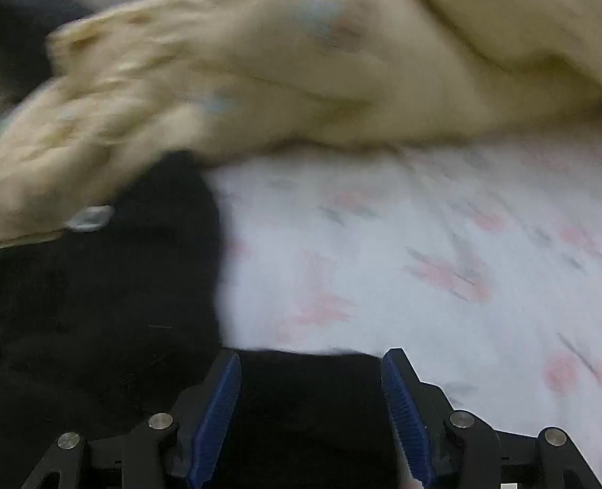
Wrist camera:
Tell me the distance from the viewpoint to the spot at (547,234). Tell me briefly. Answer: About 5.9in.
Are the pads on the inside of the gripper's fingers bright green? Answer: No, the pads on the gripper's fingers are blue.
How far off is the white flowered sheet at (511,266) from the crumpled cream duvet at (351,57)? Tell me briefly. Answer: Best guess: 6.5in.
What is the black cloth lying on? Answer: The black cloth is lying on a white sheet with a pink flower pattern.
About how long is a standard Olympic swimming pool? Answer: A standard Olympic swimming pool is 50 metres long.
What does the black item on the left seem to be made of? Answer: It seems to be made of soft fabric.
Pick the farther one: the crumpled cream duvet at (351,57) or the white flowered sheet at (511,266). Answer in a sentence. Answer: The crumpled cream duvet is further.
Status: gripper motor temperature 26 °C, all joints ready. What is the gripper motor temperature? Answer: The gripper motor temperature is 26 °C.
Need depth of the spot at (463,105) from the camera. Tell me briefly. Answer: Close to 8.6in.
